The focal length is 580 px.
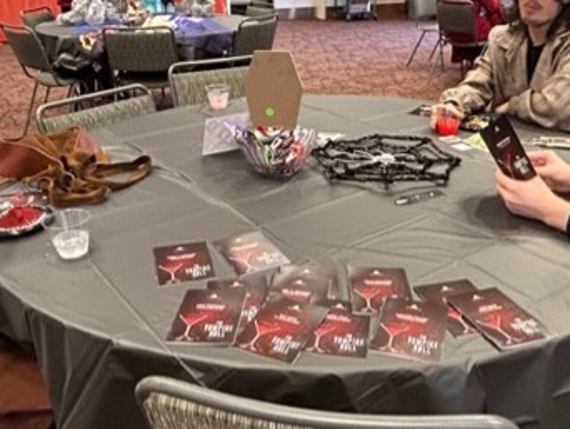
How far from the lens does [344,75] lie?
6.27 meters

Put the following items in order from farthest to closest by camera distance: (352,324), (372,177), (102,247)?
(372,177) → (102,247) → (352,324)

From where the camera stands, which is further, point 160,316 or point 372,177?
point 372,177

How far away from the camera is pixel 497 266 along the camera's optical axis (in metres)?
1.15

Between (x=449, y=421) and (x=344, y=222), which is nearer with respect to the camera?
(x=449, y=421)

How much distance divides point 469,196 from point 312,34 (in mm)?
8103

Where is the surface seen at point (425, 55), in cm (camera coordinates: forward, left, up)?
(732, -178, 199)

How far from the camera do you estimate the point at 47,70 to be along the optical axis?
393 cm

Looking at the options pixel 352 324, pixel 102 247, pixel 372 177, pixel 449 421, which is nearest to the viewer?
pixel 449 421

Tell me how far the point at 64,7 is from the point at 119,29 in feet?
5.54

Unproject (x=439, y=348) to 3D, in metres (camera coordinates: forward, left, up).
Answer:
(0.92, -0.25, -0.21)

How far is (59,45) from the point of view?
3.78m

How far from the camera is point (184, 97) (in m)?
2.66

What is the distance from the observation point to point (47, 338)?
3.50ft

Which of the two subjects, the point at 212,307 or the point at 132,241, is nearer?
the point at 212,307

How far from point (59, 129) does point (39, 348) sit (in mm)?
1217

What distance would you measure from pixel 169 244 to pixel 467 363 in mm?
683

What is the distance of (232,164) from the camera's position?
5.69ft

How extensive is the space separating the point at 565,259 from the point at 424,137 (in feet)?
2.68

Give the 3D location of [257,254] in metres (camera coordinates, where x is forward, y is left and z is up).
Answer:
(1.23, 0.06, -0.08)

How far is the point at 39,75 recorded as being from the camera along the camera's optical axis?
4.08 m

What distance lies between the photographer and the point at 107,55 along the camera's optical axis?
3695 mm

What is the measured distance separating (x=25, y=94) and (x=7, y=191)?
15.2ft
